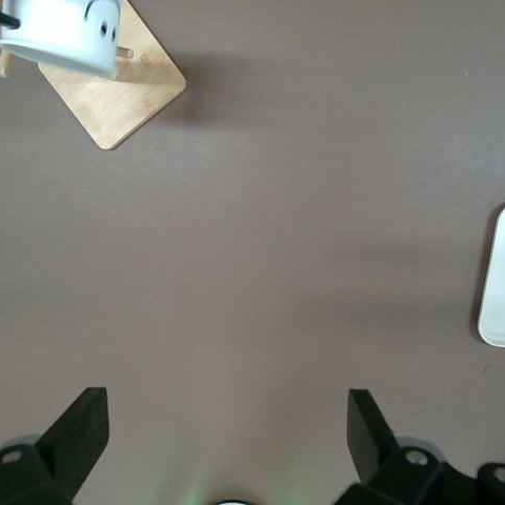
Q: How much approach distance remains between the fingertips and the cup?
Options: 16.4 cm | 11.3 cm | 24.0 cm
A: 16.4 cm
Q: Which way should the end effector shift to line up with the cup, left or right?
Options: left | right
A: left
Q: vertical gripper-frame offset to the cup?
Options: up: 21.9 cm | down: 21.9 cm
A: up: 21.9 cm
